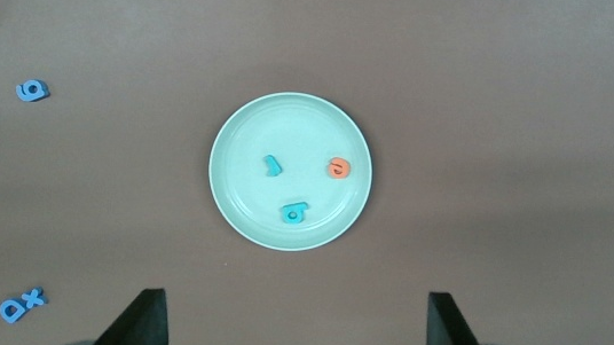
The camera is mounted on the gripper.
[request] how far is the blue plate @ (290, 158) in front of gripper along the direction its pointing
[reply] In the gripper's forward direction, the gap from the tips to the blue plate measures 0.398 metres.
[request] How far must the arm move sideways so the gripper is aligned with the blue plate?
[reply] Compared with the fingertips, the blue plate sits off to the side by 0.036 metres left.
